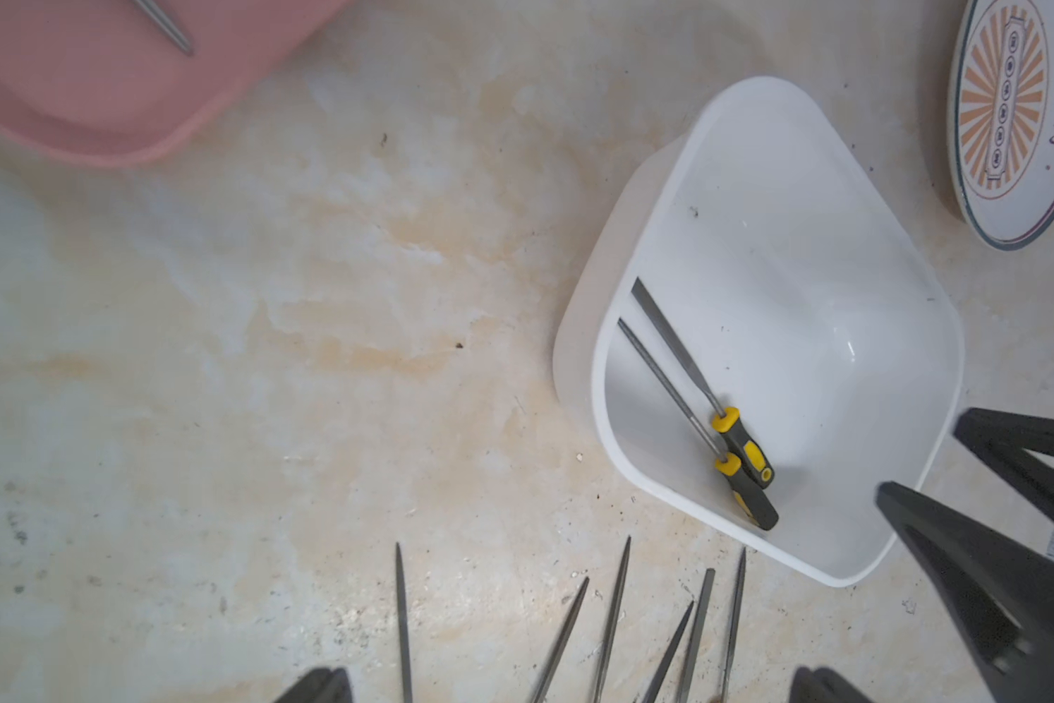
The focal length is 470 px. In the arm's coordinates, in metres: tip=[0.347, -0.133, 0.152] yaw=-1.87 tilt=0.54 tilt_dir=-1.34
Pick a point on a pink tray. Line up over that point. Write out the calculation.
Pink tray: pixel (29, 39)
Spot straight below the gripper: (412, 467)
Gap right in the picture ≈ -0.101 m
Gap up in the picture ≈ 0.140 m
Picture right, in the arm's axes = (cos(yaw), sin(yaw)) = (cos(-1.87), sin(-1.87)) = (-0.295, -0.956)
Picture up, in the arm's axes = (-sin(yaw), cos(yaw)) = (0.956, -0.295)
Move = gap right × picture right + gap up × picture up = -0.101 × (-0.295, -0.956) + 0.140 × (0.956, -0.295) = (0.164, 0.055) m
Target = tip + move = (0.347, -0.133) + (0.164, 0.055) = (0.511, -0.078) m
Distance to move = √(0.164² + 0.055²) = 0.173 m
Lined up before moving (within 0.02 m)? 0.173 ≥ 0.02, so no
